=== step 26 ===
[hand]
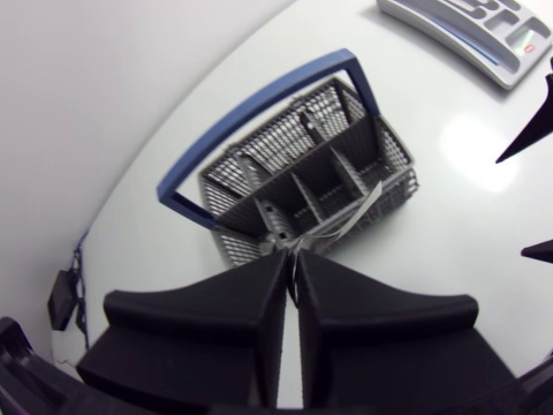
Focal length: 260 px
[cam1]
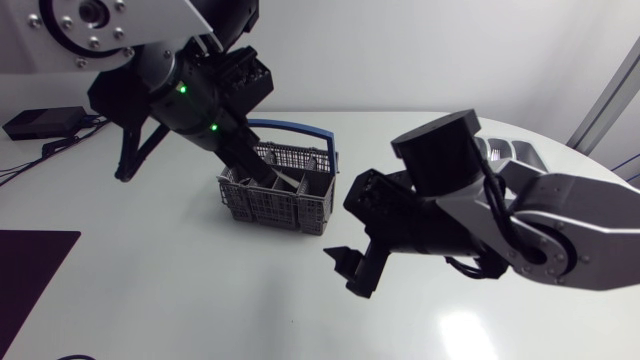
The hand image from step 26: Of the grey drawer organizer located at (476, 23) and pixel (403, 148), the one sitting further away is the grey drawer organizer located at (476, 23).
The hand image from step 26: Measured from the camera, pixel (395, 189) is 25.2 cm away.
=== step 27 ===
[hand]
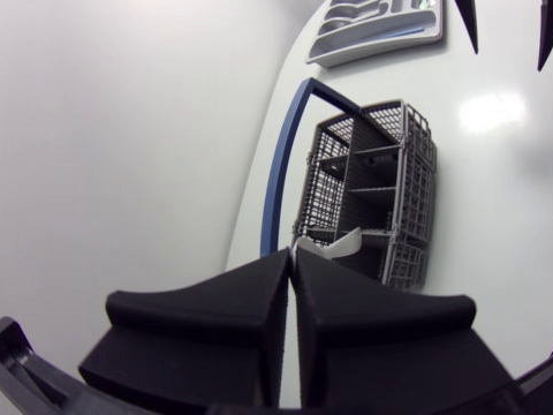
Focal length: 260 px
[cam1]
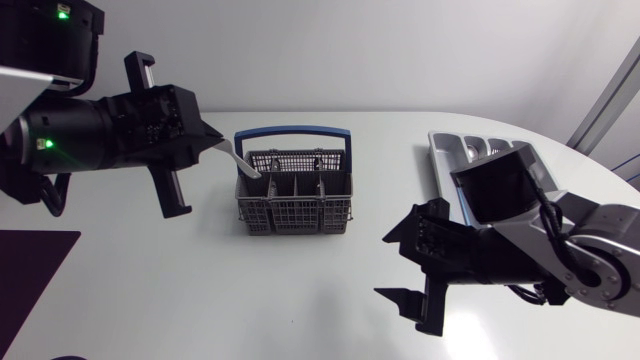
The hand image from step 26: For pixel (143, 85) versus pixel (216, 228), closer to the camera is pixel (216, 228).
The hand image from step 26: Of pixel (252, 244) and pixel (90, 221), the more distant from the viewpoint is pixel (90, 221).
